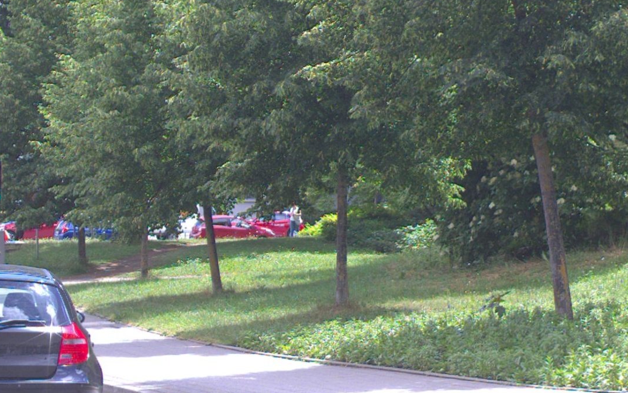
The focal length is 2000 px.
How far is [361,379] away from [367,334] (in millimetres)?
3445

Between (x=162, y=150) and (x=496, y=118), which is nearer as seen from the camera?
(x=496, y=118)

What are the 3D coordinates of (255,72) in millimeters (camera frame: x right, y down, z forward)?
(-909, -1897, 31132)

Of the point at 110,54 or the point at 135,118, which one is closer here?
the point at 135,118

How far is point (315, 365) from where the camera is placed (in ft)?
83.3

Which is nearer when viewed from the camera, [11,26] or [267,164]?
[267,164]

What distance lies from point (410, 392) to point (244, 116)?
40.5ft

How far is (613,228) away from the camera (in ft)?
119

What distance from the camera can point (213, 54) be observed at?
3809 cm

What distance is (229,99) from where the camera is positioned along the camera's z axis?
32354mm

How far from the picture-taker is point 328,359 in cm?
2587

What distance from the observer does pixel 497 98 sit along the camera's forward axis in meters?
25.1

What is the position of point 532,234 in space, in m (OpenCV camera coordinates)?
(4.17, 0.72, 38.21)

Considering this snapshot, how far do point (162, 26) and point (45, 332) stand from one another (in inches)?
1085

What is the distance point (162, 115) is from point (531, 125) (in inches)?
606

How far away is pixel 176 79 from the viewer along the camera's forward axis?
39297 mm

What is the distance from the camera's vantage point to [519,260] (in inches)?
1484

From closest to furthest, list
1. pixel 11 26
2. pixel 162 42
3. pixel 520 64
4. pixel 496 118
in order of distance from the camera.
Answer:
pixel 520 64 < pixel 496 118 < pixel 162 42 < pixel 11 26

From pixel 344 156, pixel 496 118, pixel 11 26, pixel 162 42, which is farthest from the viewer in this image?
pixel 11 26

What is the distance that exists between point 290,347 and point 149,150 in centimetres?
1243

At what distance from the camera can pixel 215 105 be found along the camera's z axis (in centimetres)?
3238

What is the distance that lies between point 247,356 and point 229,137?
5119 mm

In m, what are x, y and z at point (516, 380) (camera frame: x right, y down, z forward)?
(2.09, 1.89, 20.76)
